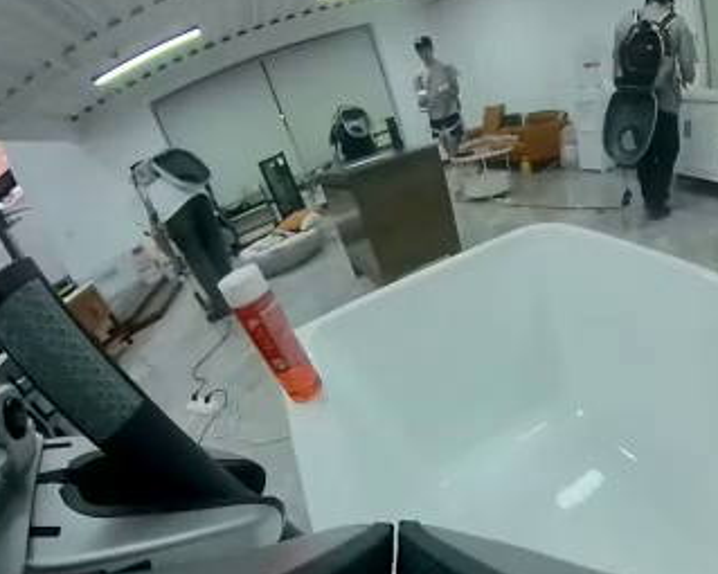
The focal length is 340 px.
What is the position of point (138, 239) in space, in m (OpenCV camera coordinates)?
(-3.254, -0.800, 4.791)

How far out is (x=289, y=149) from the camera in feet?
16.57

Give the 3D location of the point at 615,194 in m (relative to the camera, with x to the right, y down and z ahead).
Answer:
(2.099, -0.875, 2.434)

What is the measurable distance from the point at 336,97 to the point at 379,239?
421.7 centimetres

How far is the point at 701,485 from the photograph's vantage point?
15.59 inches

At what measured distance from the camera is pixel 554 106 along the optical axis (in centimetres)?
349.7

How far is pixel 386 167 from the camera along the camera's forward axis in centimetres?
157.6

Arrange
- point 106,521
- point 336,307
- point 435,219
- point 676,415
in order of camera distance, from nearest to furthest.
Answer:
point 106,521, point 676,415, point 435,219, point 336,307

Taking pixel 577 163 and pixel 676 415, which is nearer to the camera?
pixel 676 415

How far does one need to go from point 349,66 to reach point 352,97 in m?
0.47

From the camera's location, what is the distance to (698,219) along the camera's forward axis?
66.53 inches

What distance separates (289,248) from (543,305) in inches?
104.72

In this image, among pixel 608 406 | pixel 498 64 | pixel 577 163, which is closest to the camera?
pixel 608 406

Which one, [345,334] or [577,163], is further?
[577,163]

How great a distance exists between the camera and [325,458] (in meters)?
0.39

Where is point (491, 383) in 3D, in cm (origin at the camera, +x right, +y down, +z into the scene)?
(32.7, 23.2, 77.3)

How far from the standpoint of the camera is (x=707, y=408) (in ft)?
1.35

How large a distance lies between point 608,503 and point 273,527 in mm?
773

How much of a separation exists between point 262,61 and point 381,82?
1.73 m

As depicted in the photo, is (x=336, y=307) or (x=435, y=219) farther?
(x=336, y=307)

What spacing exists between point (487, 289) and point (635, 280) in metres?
0.33

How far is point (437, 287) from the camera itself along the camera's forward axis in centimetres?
76.3

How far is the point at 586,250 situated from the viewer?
68.9cm
